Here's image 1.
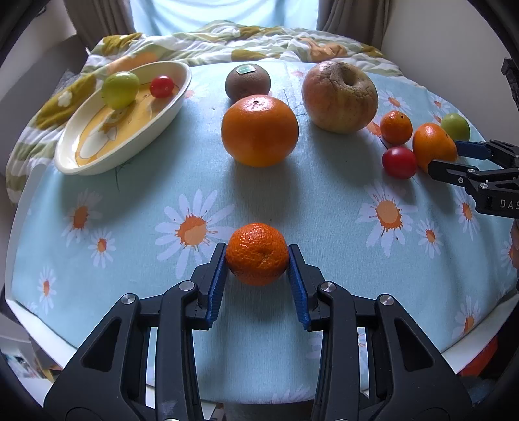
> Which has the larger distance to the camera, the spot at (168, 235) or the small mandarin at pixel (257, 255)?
Looks like the spot at (168, 235).
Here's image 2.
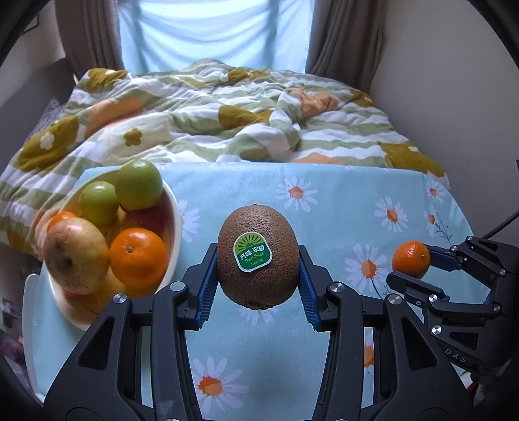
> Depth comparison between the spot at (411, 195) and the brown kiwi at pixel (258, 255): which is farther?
The spot at (411, 195), I'd say.
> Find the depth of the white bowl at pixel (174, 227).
Close to 6.9 inches.
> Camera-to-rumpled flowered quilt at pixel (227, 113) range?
The rumpled flowered quilt at pixel (227, 113) sits about 23.6 inches away.
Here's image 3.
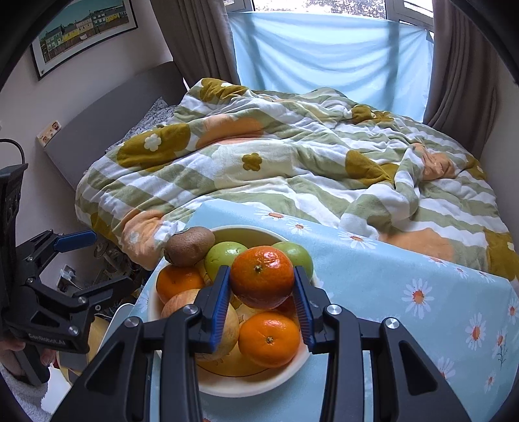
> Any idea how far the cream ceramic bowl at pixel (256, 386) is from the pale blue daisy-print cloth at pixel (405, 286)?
8.4 inches or so.
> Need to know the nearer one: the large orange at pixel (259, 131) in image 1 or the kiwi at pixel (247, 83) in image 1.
It looks like the large orange is nearer.
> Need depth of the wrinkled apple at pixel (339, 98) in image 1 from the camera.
Roughly 5.2 inches from the viewpoint.
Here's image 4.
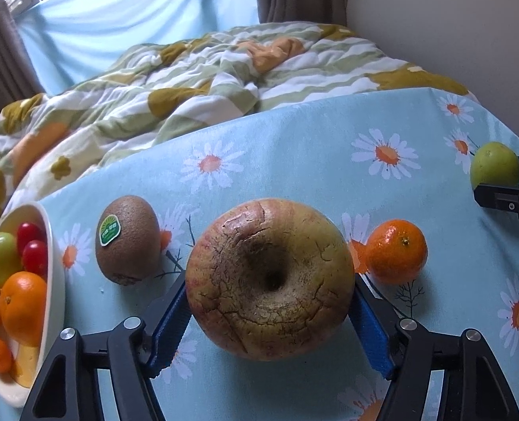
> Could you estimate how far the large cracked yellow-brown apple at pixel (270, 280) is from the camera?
About 3.4 inches.
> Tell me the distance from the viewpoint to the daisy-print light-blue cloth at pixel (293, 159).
The depth is 7.4 inches.
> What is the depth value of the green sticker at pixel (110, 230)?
About 5.1 inches.
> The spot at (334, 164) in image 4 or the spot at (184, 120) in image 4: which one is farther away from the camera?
It would be the spot at (184, 120) in image 4.
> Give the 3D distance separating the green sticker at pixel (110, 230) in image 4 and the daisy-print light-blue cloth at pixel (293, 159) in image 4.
roughly 5.6 inches
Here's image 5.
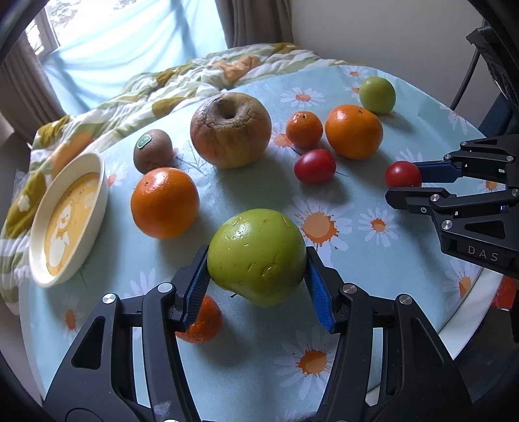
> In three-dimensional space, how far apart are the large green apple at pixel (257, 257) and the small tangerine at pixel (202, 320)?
Approximately 2.2 inches.
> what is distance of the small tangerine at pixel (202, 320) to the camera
3.9 inches, roughly.
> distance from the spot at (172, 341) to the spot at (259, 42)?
Roughly 60.7 inches in a straight line.
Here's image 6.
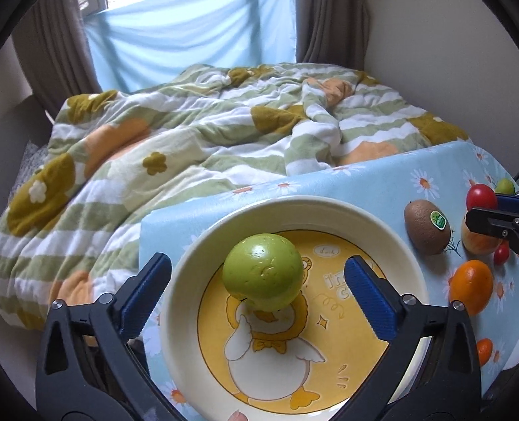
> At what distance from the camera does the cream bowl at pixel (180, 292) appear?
About 5.3 inches.
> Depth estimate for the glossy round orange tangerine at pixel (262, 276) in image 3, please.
Its depth is about 4.0 inches.
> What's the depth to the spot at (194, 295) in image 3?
Maybe 6.1 inches.
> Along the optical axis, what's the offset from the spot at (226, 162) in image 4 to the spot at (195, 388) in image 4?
Estimated -3.3 inches.
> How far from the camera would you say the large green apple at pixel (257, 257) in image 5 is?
3.4 inches.
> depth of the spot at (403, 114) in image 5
Close to 8.5 inches.
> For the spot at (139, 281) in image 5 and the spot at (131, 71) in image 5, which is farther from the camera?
It would be the spot at (131, 71) in image 5.
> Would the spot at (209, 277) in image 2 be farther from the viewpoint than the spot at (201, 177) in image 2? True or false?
false
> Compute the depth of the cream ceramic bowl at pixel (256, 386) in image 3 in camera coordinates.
Approximately 5.5 inches.
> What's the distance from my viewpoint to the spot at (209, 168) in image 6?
I'd say 19.6 inches.
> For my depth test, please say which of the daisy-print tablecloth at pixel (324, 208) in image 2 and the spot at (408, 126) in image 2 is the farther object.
The spot at (408, 126) in image 2 is farther.
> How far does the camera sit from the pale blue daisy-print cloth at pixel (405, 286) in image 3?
It's about 7.8 inches away.
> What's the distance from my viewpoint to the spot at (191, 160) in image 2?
It's 19.3 inches away.
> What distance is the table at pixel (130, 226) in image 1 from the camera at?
Estimated at 5.4 inches.
